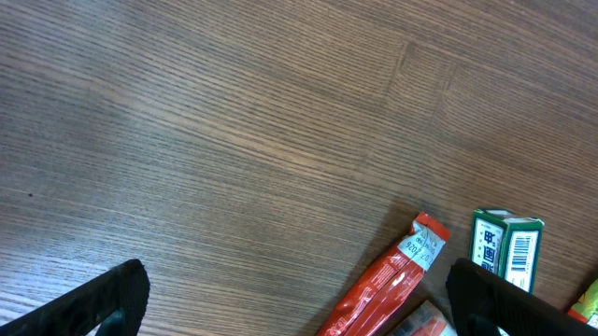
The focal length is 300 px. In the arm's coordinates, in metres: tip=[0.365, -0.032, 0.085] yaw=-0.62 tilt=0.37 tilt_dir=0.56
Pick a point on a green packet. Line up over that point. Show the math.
Green packet: pixel (505, 232)
Spot straight below the gripper: (275, 203)
Error right in the picture ≈ 0.140 m
Error up in the picture ≈ -0.015 m
Picture right, in the arm's axes = (cos(yaw), sin(yaw)) = (cos(-0.62), sin(-0.62)) = (0.814, -0.581)
Picture up, in the arm's axes = (-sin(yaw), cos(yaw)) = (0.581, 0.814)
Move = error right × picture right + error up × picture up = 0.140 × (0.814, -0.581) + (-0.015) × (0.581, 0.814) = (0.105, -0.094) m
New position = tip + move = (0.365, -0.032) + (0.105, -0.094) = (0.470, -0.126) m
Distance to move = √(0.105² + (-0.094)²) = 0.141 m
Lined up before moving (within 0.02 m)? 0.141 ≥ 0.02, so no
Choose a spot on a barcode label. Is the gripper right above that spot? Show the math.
Barcode label: pixel (524, 239)
Spot straight below the gripper: (275, 203)
Error right in the picture ≈ 0.152 m
Error up in the picture ≈ -0.019 m
Picture right, in the arm's axes = (cos(yaw), sin(yaw)) = (cos(-0.62), sin(-0.62)) = (0.814, -0.581)
Picture up, in the arm's axes = (-sin(yaw), cos(yaw)) = (0.581, 0.814)
Move = error right × picture right + error up × picture up = 0.152 × (0.814, -0.581) + (-0.019) × (0.581, 0.814) = (0.113, -0.104) m
New position = tip + move = (0.365, -0.032) + (0.113, -0.104) = (0.478, -0.136) m
Distance to move = √(0.113² + (-0.104)²) = 0.154 m
Lined up (within 0.02 m)? 0.154 ≥ 0.02, so no
